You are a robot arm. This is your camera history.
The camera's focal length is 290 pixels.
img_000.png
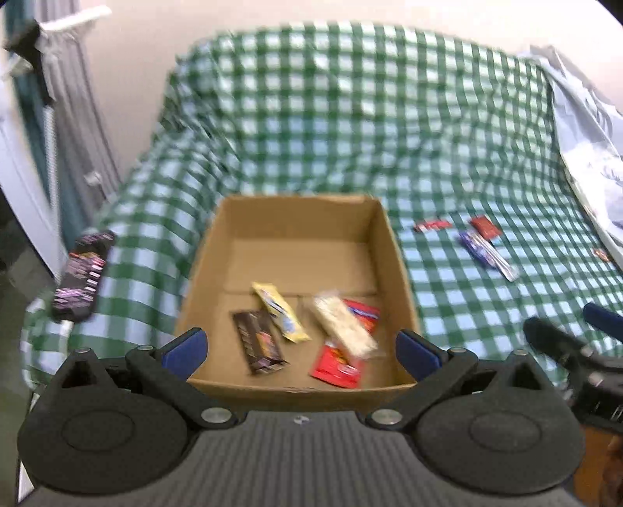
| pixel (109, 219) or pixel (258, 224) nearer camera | pixel (109, 219) |
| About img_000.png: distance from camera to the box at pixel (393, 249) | 39.3cm |
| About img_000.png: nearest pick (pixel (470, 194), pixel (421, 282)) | pixel (421, 282) |
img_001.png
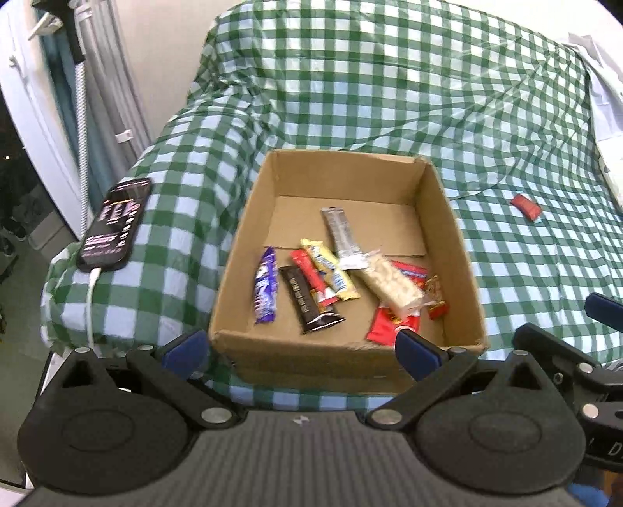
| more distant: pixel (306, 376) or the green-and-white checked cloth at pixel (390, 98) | the green-and-white checked cloth at pixel (390, 98) |
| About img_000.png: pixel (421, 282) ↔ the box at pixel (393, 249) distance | 15.0cm |
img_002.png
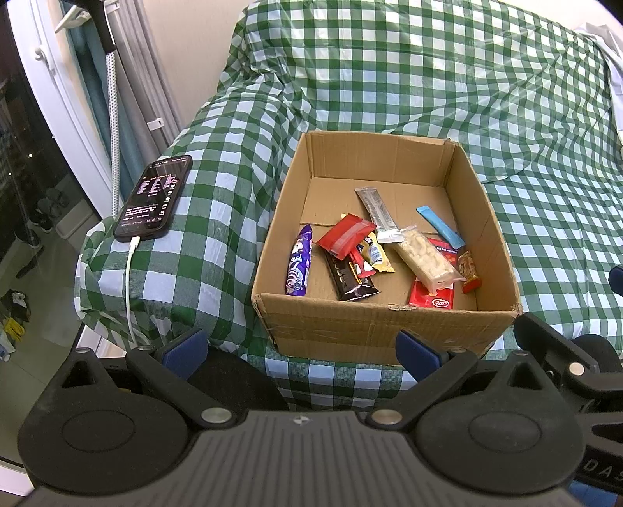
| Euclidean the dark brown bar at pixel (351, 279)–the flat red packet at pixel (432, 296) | 10.8cm |
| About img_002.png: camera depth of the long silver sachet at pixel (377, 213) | 42.6cm |
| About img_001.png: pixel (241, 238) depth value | 33.7cm |
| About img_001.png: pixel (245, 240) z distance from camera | 35.5cm |
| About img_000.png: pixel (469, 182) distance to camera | 63.1cm |
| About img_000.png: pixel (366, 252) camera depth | 51.9cm |
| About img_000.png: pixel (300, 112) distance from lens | 64.1cm |
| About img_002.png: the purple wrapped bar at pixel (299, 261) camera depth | 37.8cm |
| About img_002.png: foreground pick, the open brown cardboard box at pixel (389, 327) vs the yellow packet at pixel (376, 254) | the open brown cardboard box |
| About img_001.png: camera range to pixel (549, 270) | 41.1cm |
